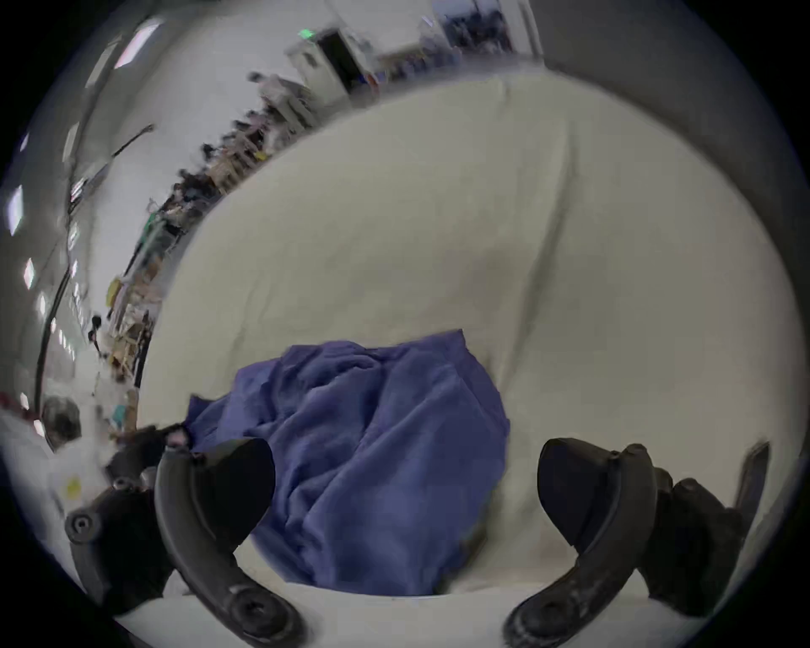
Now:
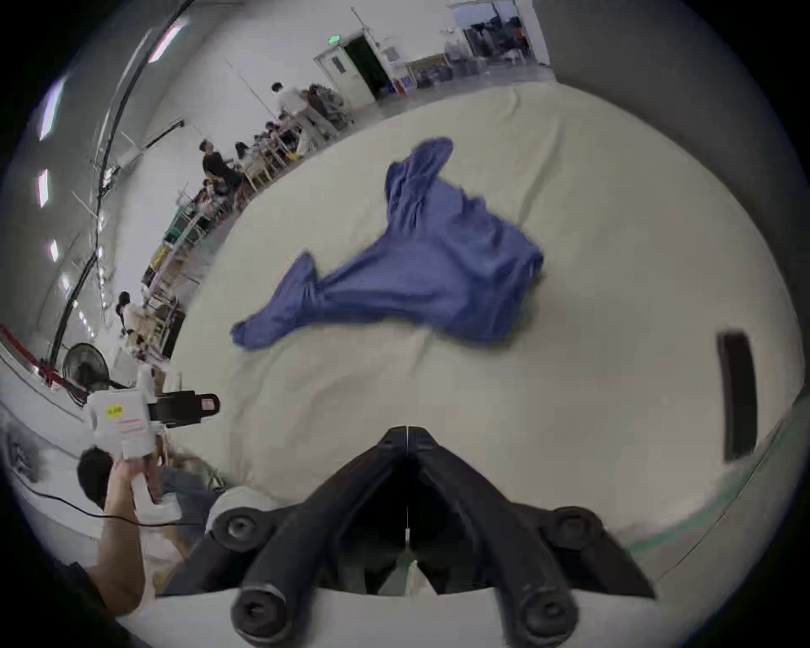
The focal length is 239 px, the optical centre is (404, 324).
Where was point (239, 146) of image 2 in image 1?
[206, 148]
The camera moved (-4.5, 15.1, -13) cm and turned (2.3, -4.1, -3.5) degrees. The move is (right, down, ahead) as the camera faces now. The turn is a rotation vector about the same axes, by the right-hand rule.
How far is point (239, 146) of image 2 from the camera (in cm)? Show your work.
Match in image 1: (206, 148)
Lens distortion: too large to triangulate
Depth by eye ≈ 312.7 cm
